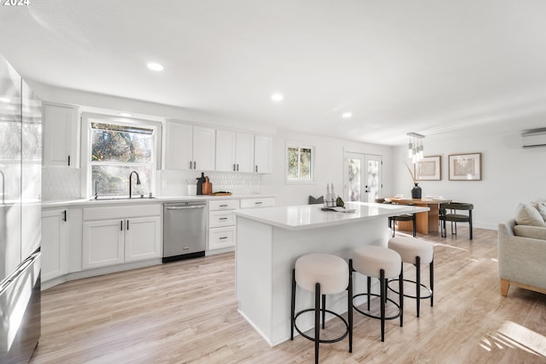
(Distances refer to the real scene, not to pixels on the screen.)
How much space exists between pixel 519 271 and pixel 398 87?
7.90 feet

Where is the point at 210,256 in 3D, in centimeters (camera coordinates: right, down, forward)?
(-100, 120, 377)

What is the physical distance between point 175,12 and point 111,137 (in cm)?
273

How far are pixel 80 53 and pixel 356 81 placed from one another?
2.88m

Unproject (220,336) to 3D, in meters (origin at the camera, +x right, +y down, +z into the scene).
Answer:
(-0.41, 1.20, 1.81)

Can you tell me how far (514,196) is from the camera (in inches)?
214

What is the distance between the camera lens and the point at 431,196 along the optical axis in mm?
6144

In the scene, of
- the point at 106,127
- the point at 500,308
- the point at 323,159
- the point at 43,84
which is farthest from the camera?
the point at 323,159

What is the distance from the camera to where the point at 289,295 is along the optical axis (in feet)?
6.00

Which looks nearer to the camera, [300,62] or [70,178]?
[300,62]

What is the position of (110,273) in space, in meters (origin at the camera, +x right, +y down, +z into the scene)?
(-2.11, 1.20, 3.06)

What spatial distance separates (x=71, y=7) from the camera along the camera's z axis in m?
1.66

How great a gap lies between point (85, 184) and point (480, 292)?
519cm

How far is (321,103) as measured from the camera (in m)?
3.62

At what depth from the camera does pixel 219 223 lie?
3.88m

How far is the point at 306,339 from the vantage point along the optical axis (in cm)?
180

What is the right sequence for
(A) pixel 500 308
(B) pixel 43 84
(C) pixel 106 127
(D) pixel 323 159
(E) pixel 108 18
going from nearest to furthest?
(E) pixel 108 18
(A) pixel 500 308
(B) pixel 43 84
(C) pixel 106 127
(D) pixel 323 159

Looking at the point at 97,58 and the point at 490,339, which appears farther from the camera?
the point at 97,58

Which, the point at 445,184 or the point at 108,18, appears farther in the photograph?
the point at 445,184

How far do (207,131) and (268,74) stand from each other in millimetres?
1870

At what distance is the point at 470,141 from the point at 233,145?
20.2 feet

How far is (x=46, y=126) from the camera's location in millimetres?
2913

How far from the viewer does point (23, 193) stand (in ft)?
4.47
